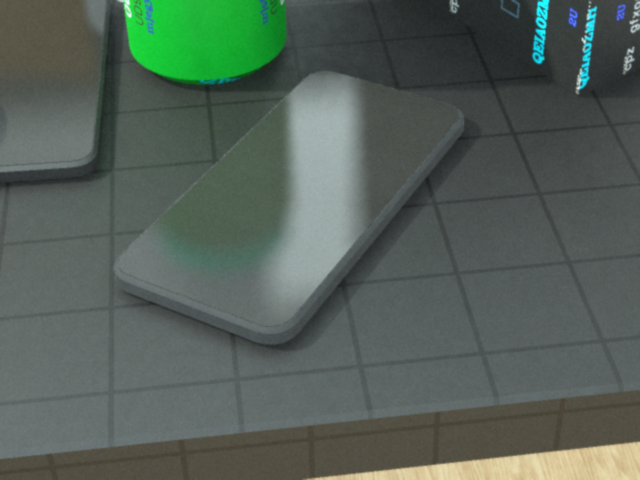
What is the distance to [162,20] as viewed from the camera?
52.7 cm

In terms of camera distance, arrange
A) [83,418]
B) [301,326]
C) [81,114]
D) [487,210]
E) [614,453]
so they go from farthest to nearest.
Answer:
[614,453] > [81,114] > [487,210] > [301,326] > [83,418]

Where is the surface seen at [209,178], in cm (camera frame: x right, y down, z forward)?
(-4.3, -2.4, 48.3)

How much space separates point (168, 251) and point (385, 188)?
87 millimetres

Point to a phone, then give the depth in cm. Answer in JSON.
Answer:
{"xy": [290, 207], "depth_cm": 46.8}

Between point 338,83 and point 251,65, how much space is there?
1.60 inches

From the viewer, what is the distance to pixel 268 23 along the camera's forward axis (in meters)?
0.54

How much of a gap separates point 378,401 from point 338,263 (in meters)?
0.06

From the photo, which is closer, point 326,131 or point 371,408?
point 371,408

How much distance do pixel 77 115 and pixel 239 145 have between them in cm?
7.2

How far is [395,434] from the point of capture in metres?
0.41

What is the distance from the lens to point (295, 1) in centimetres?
60.6

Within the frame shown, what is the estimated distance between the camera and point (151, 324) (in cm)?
43.3

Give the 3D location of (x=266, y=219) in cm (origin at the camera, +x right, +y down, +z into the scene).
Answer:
(-2.0, -0.8, 46.3)

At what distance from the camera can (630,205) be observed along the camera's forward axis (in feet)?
1.57

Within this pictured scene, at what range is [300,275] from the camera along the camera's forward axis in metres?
0.44

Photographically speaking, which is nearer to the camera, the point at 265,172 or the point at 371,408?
the point at 371,408

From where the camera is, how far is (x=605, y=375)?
40.9 centimetres
